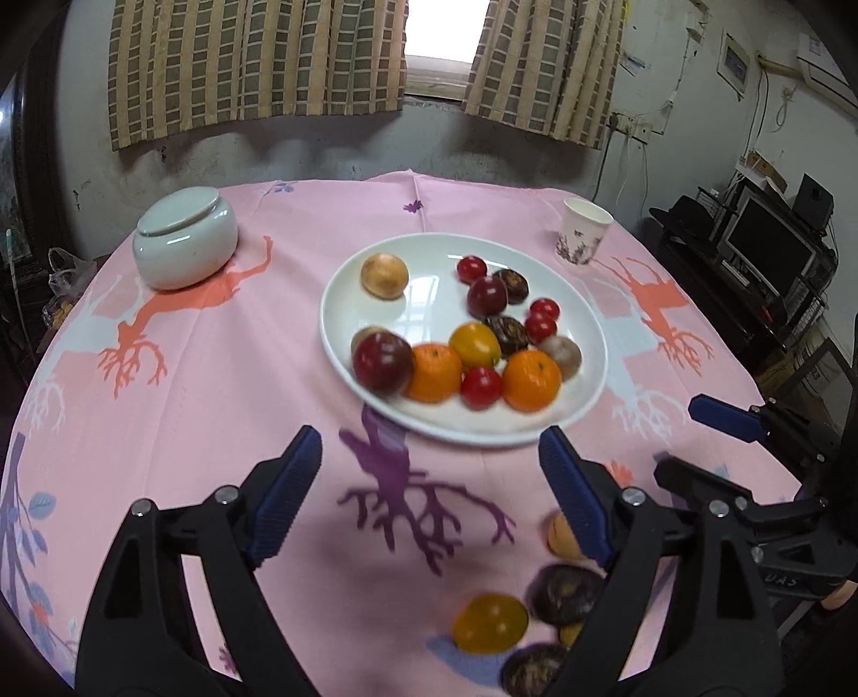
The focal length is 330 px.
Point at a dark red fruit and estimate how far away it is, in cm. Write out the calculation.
Position in the image: (382, 360)
Opposite edges: (355, 349), (411, 376)
Size in the image = sqrt((411 - 355)^2 + (376 - 349)^2) = 62 px
Real size: about 3.8 cm
Distance from the camera = focal length * real size / size in the image = 330 * 3.8 / 62 = 20.2 cm
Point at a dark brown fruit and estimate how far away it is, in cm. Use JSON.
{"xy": [507, 334], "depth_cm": 26.7}
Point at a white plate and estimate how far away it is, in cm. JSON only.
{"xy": [334, 299], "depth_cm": 27.3}
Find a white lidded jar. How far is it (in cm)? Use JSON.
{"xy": [185, 235], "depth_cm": 25.8}
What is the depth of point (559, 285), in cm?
33.5
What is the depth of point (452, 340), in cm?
24.9
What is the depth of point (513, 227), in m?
0.450
